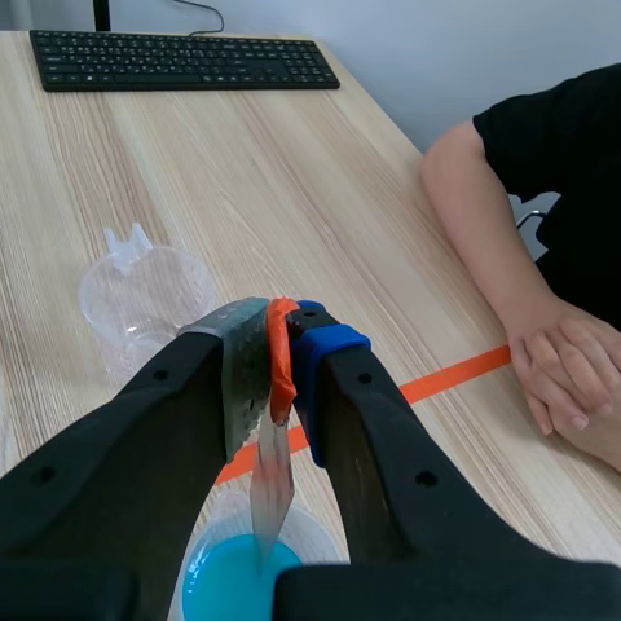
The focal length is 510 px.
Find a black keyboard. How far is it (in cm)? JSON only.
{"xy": [76, 61], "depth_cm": 64.1}
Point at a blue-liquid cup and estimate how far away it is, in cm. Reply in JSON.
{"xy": [229, 531], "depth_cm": 34.2}
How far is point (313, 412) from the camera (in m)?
0.11
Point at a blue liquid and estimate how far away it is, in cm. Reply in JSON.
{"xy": [225, 588], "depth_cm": 32.3}
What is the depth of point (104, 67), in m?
0.65
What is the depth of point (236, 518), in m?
0.35
